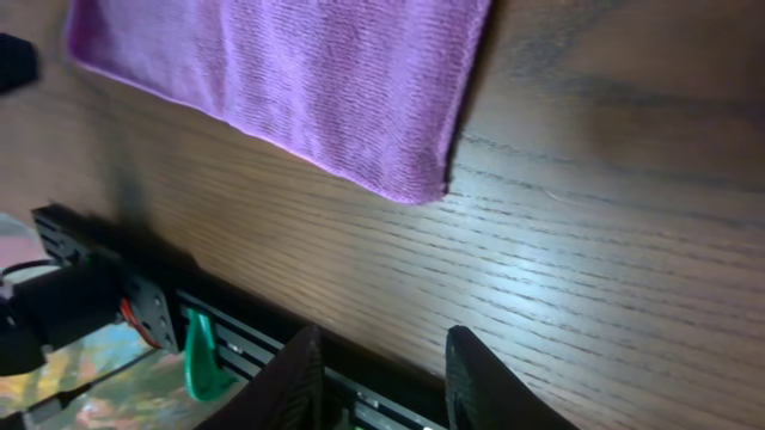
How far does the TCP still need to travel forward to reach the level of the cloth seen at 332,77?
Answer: 107 millimeters
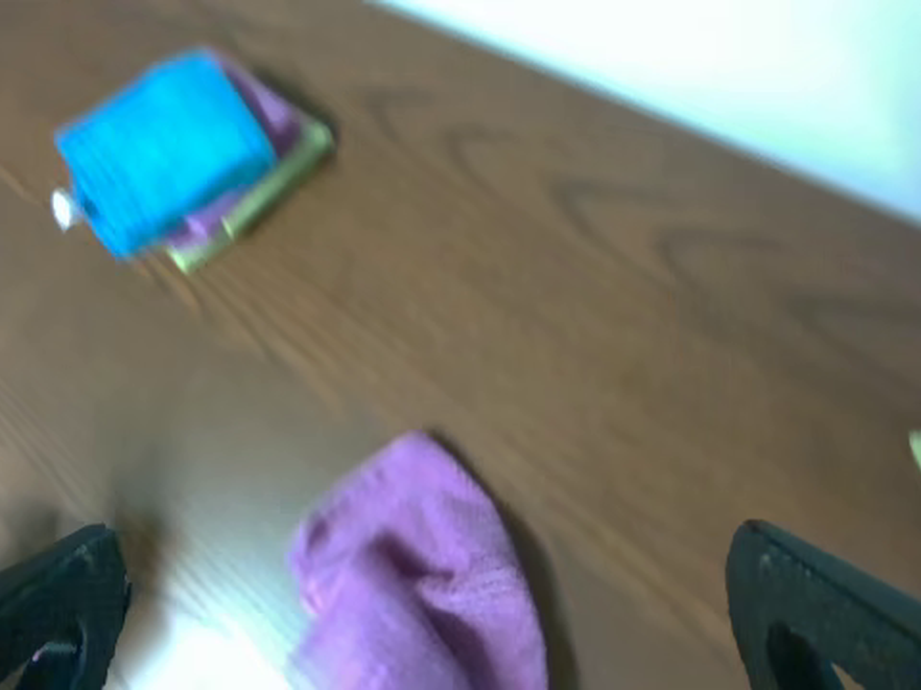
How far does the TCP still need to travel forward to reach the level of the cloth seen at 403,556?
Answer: 263 millimeters
